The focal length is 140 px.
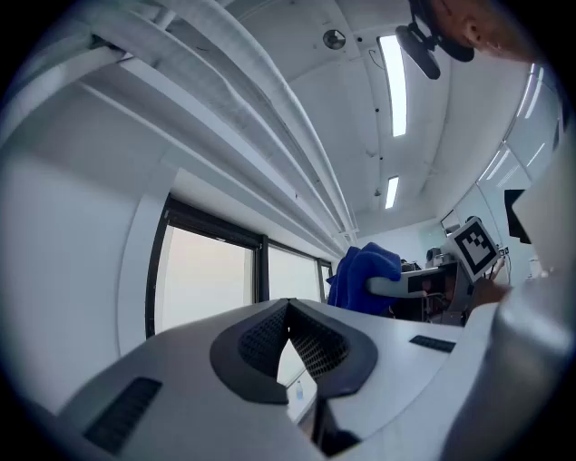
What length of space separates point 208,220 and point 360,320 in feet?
3.470

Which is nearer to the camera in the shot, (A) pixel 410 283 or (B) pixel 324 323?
(B) pixel 324 323

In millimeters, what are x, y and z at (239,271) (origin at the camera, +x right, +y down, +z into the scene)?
(-418, 360, 1129)

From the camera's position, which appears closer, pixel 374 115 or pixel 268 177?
pixel 268 177

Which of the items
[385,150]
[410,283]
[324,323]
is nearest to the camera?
[324,323]

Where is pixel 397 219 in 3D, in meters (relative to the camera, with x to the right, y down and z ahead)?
(3.515, -0.365, 3.704)

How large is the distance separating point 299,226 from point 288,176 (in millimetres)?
718

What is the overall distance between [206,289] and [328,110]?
2327mm

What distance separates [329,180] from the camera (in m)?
1.006

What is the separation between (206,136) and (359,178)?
2818mm

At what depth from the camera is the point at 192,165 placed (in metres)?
0.579

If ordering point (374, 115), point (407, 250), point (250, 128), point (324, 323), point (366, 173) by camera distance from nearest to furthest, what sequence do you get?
point (324, 323) < point (250, 128) < point (374, 115) < point (366, 173) < point (407, 250)

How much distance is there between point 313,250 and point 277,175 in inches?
54.25

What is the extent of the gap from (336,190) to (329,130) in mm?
1231

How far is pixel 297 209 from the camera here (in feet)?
4.614

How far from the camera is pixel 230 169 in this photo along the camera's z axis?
0.825m

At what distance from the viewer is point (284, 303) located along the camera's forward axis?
0.321 feet

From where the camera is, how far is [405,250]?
10.484 feet

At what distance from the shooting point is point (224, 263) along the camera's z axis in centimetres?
102.3

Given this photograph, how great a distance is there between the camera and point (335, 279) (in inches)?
8.37

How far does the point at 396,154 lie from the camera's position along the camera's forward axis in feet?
6.439

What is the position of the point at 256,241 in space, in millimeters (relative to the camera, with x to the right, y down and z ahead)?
(-301, 108, 1275)
